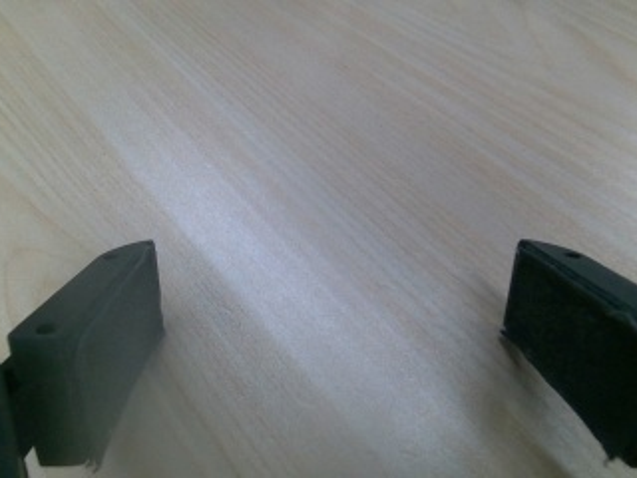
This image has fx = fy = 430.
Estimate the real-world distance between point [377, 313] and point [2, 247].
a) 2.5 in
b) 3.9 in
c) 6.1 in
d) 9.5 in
b)

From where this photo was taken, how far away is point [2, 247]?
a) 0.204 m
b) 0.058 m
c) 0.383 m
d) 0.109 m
d)

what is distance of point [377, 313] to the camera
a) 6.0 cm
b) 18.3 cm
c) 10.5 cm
c)

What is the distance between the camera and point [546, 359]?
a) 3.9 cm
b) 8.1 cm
b)

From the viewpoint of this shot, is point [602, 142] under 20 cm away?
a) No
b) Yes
b)

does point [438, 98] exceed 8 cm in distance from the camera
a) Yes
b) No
a)

